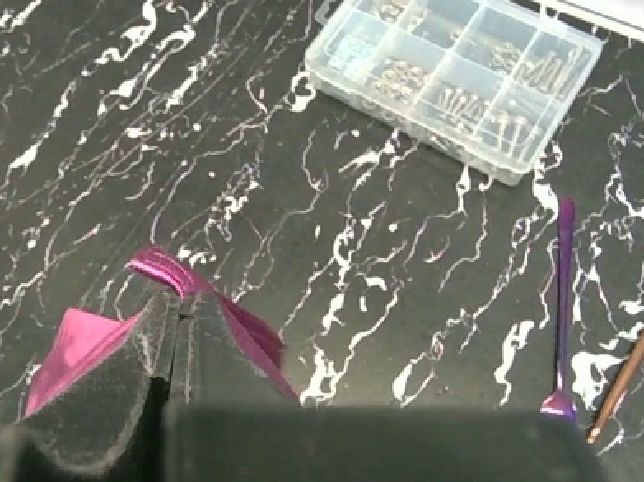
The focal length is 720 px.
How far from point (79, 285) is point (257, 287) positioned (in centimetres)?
14.5

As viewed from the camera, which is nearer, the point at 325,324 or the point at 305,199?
the point at 325,324

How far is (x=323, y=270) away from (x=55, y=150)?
26.1 centimetres

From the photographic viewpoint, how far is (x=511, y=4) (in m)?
0.62

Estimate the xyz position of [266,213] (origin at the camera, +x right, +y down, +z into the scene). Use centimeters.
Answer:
(-4.7, -2.3, 58.5)

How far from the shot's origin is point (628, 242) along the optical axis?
577 mm

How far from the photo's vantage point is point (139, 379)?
0.306ft

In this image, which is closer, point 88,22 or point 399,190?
point 399,190

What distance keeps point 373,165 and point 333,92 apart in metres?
0.07

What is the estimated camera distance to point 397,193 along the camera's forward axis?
0.59 meters

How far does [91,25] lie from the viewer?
25.83 inches

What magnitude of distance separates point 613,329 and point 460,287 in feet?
0.36

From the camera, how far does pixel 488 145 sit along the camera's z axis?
1.898 ft

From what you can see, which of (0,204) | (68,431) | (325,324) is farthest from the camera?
(0,204)

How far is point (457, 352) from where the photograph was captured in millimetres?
544

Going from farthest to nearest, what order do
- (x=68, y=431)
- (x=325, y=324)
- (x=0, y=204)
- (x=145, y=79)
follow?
(x=145, y=79) > (x=0, y=204) > (x=325, y=324) > (x=68, y=431)

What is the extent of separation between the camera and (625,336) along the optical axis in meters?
0.55

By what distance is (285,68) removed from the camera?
0.64 m

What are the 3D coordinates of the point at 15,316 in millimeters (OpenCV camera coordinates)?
(-247, 62, 550)

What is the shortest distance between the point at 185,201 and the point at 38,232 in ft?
0.42

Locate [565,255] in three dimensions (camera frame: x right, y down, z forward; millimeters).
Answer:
(181, 11, 571)

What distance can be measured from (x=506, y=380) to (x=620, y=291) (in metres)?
0.11

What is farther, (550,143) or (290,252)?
(550,143)
